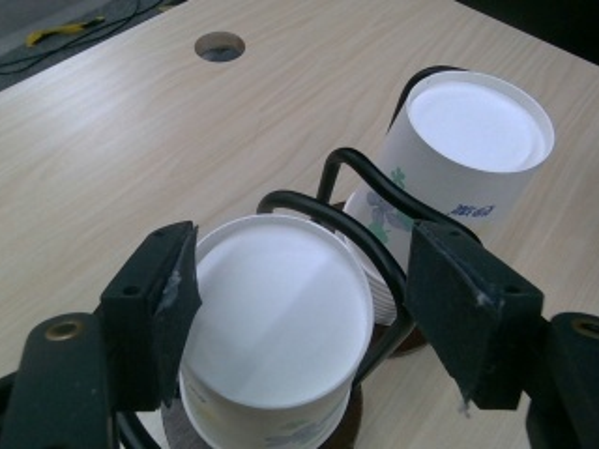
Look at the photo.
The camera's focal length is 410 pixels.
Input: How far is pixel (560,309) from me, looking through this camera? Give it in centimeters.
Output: approx. 27.6 centimeters
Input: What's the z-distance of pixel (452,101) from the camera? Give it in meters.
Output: approx. 0.163 meters
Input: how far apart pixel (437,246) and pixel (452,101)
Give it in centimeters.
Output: approx. 9.4 centimeters
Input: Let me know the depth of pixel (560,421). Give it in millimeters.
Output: approx. 64 millimeters
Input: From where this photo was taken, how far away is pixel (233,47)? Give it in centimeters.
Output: approx. 39.8 centimeters
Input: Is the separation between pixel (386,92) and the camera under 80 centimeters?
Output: yes
